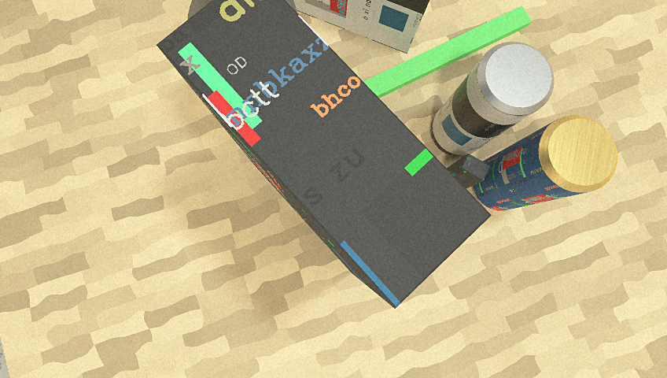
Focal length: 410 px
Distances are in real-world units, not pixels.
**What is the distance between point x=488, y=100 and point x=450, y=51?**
about 0.15 m

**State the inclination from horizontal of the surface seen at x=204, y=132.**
about 0°

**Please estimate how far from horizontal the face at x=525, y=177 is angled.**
about 90°

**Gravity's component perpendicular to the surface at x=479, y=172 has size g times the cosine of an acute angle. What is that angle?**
about 1°

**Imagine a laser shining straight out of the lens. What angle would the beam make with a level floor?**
about 81°

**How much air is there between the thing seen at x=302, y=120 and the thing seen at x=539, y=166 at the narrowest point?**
about 0.09 m

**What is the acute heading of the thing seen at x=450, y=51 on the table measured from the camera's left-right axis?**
about 27°

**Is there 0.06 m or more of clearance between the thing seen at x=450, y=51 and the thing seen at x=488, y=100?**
no

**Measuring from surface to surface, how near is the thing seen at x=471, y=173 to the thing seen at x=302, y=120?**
about 0.07 m

